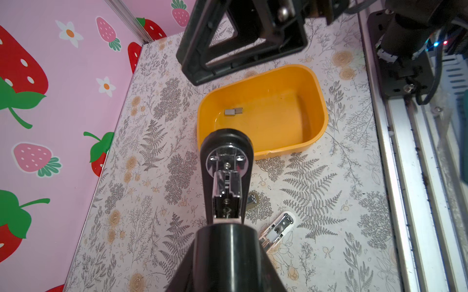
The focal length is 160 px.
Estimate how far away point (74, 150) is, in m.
0.487
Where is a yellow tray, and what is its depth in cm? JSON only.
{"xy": [283, 118], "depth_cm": 36.1}
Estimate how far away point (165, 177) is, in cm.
42.9
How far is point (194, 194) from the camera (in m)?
0.384
